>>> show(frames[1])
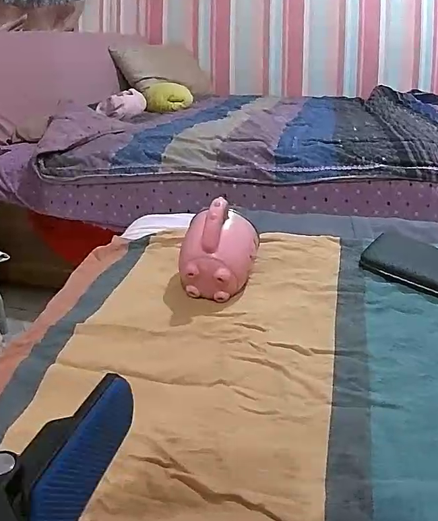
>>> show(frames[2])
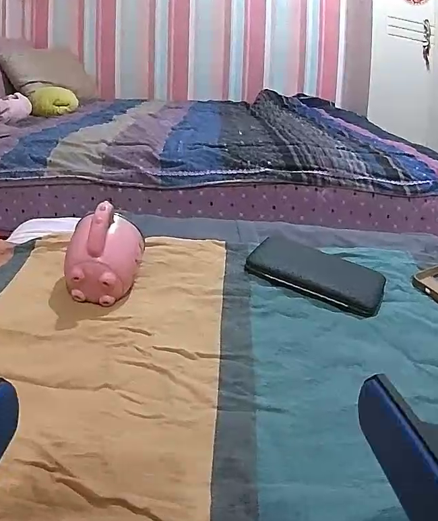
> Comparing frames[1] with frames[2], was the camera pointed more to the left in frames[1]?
yes
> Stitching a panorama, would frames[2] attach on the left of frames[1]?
no
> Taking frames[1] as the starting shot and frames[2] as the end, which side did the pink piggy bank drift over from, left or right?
right
